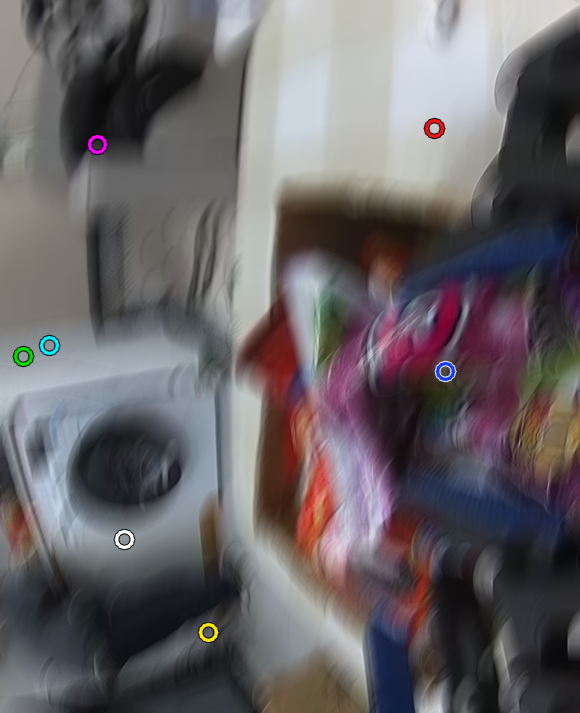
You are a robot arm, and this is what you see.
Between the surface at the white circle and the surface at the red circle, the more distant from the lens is the surface at the white circle.
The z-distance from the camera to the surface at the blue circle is 10 cm.
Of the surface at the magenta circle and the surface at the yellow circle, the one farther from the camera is the surface at the yellow circle.
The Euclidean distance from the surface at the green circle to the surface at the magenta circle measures 93 cm.
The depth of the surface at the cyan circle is 166 cm.
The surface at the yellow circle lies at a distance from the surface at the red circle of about 282 cm.
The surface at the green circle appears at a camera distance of 153 cm.
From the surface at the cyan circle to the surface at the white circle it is 99 cm.
